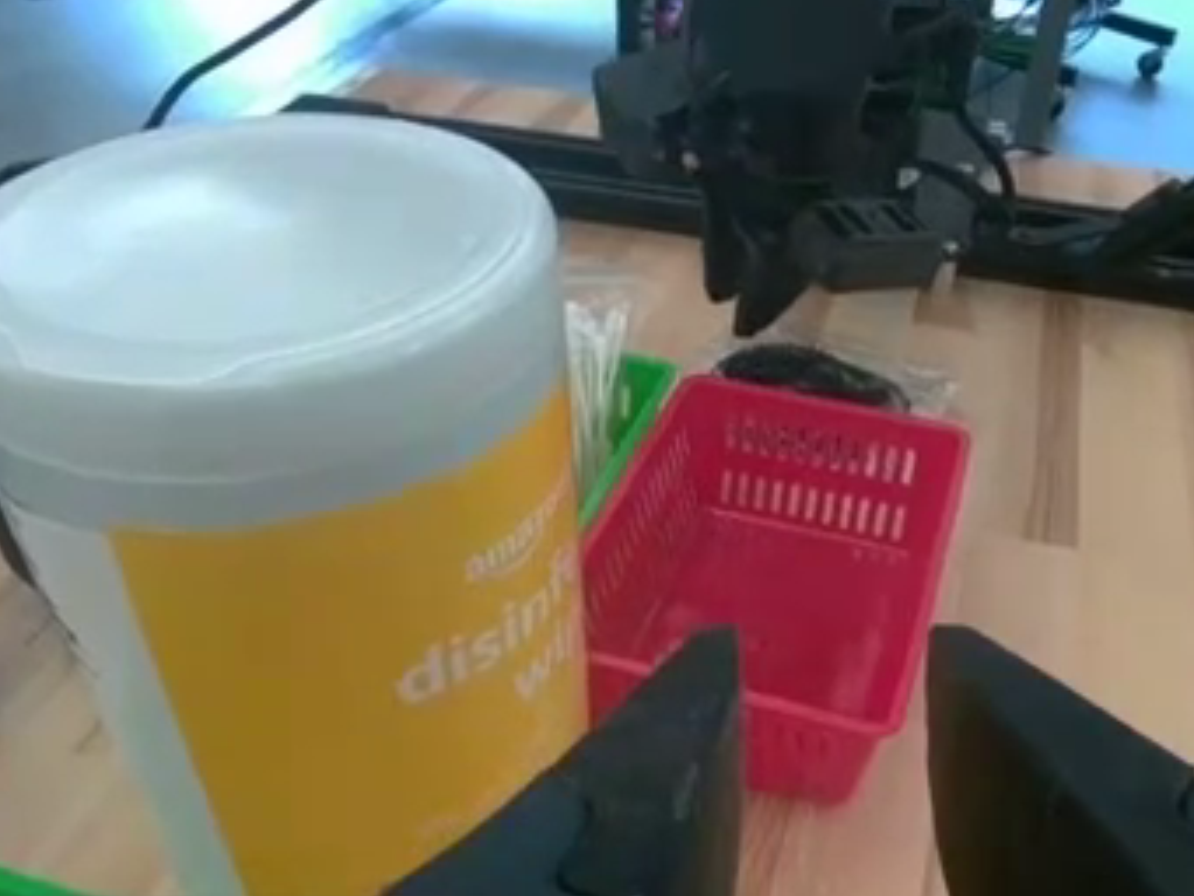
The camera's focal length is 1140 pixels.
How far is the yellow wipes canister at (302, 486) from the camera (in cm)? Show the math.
Real size ≈ 9.8 cm
Edge pixels: (49, 602), (566, 367)
Apparent size = √((566 − 49)² + (602 − 367)²) = 568 px
Depth = focal length × real size ÷ apparent size = 1140 × 9.8 ÷ 568 = 19.7 cm
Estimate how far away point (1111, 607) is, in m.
0.436
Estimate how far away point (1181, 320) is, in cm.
60.9
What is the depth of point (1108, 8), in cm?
335.4
